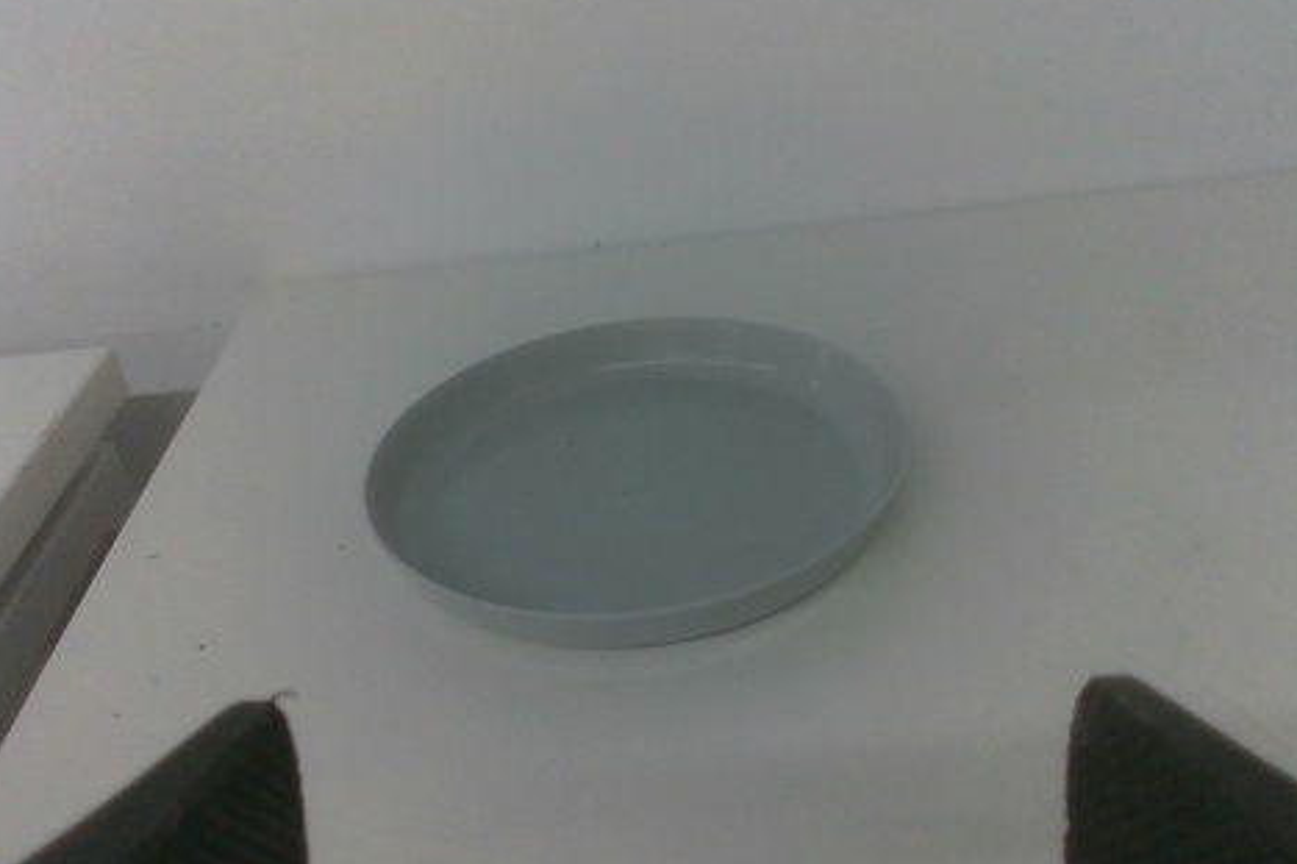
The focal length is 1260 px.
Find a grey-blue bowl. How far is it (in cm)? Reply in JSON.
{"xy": [640, 479], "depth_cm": 43.7}
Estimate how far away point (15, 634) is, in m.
0.470
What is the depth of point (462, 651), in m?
0.376
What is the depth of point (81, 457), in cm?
53.5
